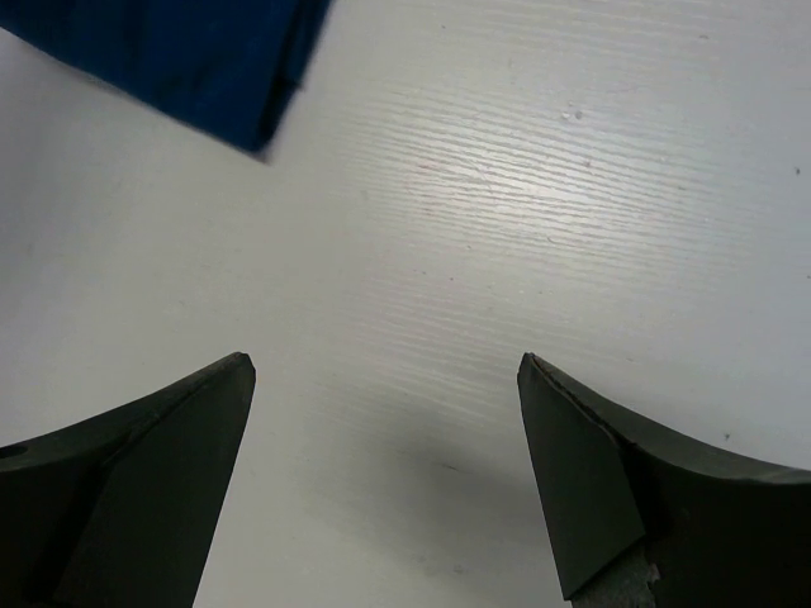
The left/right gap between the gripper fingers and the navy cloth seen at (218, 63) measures 4 inches to the left.
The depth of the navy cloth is 11 inches.
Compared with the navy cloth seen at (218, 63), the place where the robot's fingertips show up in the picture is lower.
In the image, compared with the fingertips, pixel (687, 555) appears lower.
